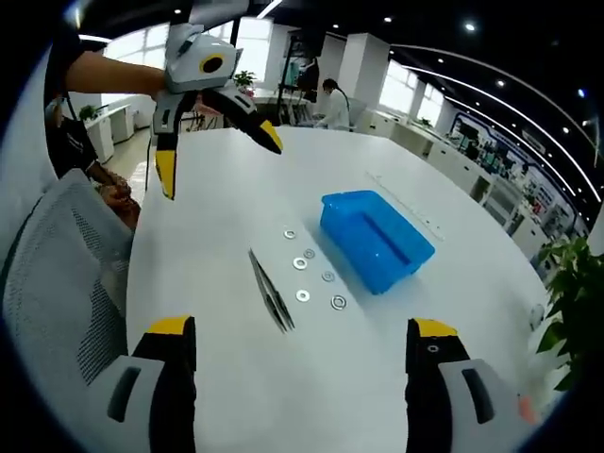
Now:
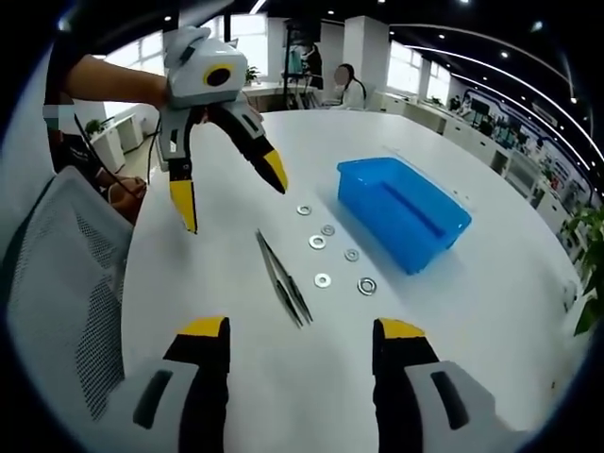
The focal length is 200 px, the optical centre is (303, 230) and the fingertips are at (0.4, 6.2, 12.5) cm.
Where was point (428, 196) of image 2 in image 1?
[400, 228]
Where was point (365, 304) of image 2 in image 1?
[336, 317]
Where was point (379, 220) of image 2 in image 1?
[354, 249]
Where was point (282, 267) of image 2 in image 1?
[271, 283]
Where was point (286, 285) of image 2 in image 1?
[273, 298]
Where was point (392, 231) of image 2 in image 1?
[363, 259]
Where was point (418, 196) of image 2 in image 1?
[391, 227]
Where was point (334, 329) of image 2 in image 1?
[311, 338]
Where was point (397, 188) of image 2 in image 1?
[374, 218]
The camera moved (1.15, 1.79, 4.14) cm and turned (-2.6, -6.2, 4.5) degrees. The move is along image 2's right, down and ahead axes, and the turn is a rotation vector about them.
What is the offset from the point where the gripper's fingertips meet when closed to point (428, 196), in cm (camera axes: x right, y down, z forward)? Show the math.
Match in image 1: (400, 228)
Lens distortion: too large to triangulate
Depth ≈ 25.0 cm
Right of the camera ≈ 18.5 cm
Down from the camera ≈ -5.0 cm
Offset = (right, down, depth) - fingertips = (18.5, -5.0, 25.0) - (0.4, 6.2, 12.5) = (18.1, -11.2, 12.5) cm
Would the fingertips close on that exact spot? no
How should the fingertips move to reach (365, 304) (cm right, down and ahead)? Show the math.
Match in image 1: (336, 317)
Lens distortion: small
Corrected for the turn = (336, 317) rotated by (2.6, 6.2, -4.5) degrees = (364, 305)
Parallax in x = 364 - 365 = -1 px, too small to triangulate
Depth ≈ 17.2 cm
Right of the camera ≈ 5.8 cm
Down from the camera ≈ 6.9 cm
Offset = (right, down, depth) - fingertips = (5.8, 6.9, 17.2) - (0.4, 6.2, 12.5) = (5.4, 0.7, 4.7) cm
Would the fingertips close on that exact spot? no
